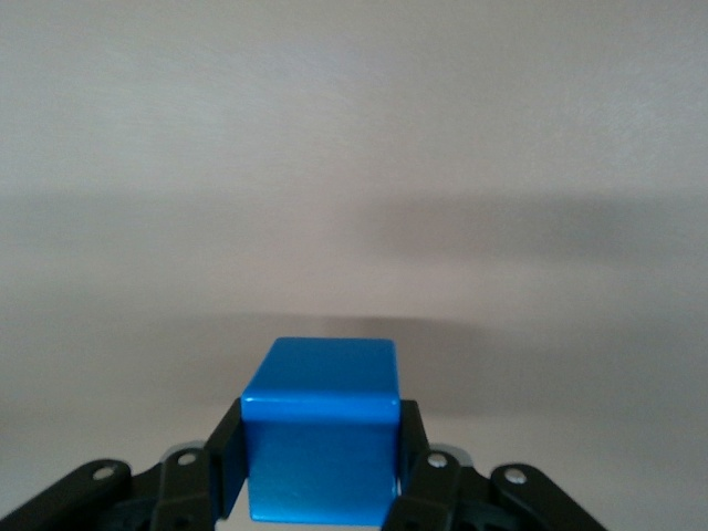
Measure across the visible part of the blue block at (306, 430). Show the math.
True size ~ 4.8 cm
Edges: (246, 429), (398, 432)
Size in the image = sqrt((398 - 246)**2 + (432 - 429)**2) = 152 px
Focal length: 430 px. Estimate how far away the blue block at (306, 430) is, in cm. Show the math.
Distance from the camera = focal length * true size / size in the image = 430 * 4.8 / 152 = 13.6 cm
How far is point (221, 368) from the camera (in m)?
0.245
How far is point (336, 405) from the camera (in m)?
0.132
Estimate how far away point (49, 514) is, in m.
0.094
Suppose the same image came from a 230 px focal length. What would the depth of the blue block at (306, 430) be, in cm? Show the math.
Distance from the camera = focal length * true size / size in the image = 230 * 4.8 / 152 = 7.3 cm
